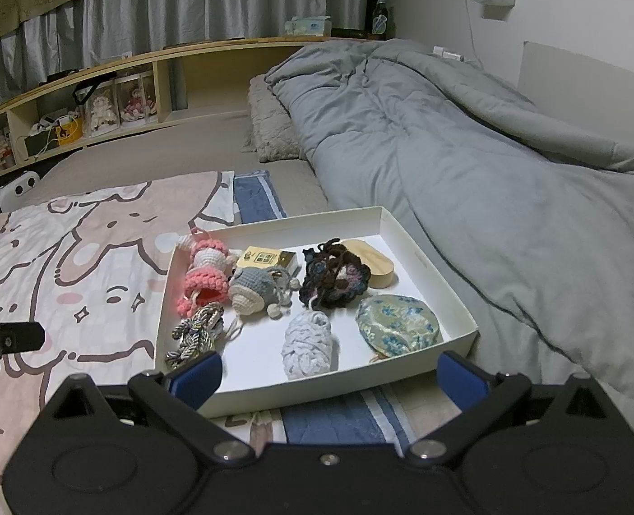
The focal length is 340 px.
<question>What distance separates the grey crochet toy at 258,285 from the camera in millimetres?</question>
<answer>about 373 millimeters</answer>
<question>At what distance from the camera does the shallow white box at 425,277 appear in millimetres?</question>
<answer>about 402 millimeters</answer>
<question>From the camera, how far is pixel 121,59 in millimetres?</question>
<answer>about 942 millimeters</answer>
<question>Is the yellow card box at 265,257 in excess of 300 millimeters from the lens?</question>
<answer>yes</answer>
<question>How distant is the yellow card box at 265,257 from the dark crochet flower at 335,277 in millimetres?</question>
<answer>about 111 millimeters</answer>
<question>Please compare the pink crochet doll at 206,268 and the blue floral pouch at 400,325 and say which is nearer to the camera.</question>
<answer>the blue floral pouch</answer>
